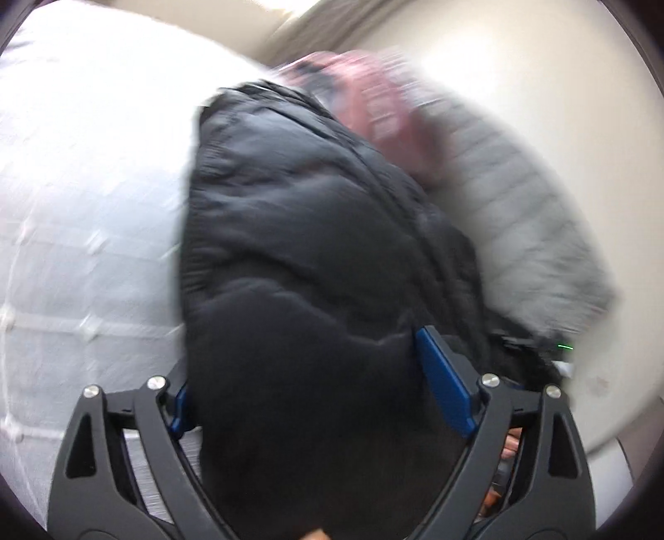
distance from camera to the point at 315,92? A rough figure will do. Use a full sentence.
The point at 315,92 sits 83 centimeters from the camera.

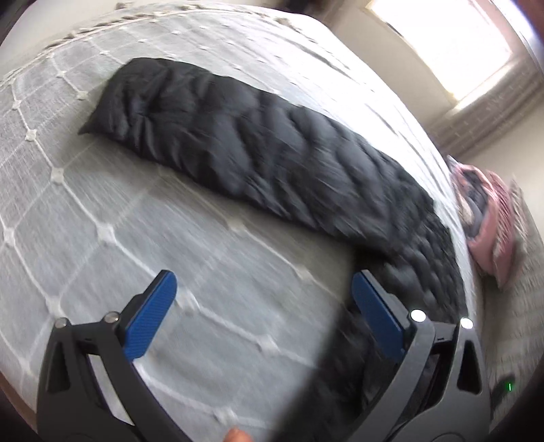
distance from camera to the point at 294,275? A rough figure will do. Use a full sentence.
The point at 294,275 sits 17 centimeters from the camera.

